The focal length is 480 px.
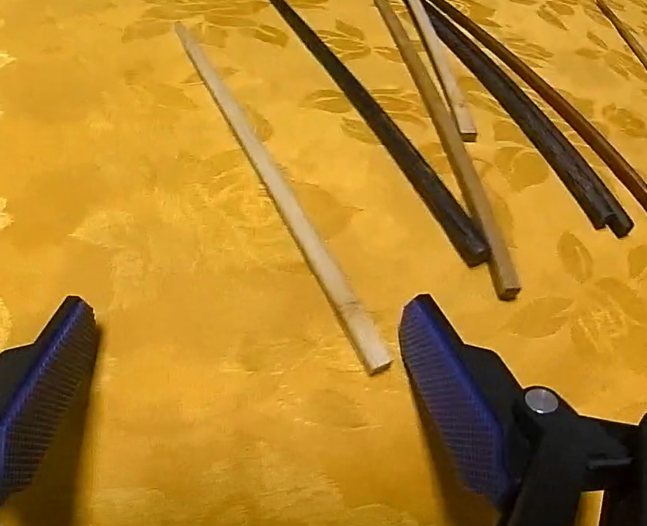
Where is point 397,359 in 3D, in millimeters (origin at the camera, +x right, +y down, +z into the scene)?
(20, 26, 125)

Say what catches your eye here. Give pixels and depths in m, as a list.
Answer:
- yellow-clothed desk (60,163): 0.152 m
- pale chopstick (276,188): 0.153 m

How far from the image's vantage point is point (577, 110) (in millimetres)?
205

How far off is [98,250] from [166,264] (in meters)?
0.022

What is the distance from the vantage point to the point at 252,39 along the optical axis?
0.211 metres

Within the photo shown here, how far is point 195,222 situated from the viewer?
14.4cm

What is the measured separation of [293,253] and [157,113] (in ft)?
0.279

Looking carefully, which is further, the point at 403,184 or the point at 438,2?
the point at 438,2

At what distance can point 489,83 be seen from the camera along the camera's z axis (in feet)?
0.664

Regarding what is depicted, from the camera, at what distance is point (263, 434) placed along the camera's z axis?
0.359ft

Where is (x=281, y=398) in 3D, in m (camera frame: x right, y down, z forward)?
(-0.009, 0.034, 0.115)

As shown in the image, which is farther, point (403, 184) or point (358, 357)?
point (403, 184)

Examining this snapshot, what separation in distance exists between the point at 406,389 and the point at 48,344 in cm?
8.5

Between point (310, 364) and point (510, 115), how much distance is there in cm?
14.3

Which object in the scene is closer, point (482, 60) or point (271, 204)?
point (271, 204)

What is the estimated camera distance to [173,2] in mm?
234

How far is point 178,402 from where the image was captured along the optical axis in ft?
0.364

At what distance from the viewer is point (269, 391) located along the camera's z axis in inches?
4.56
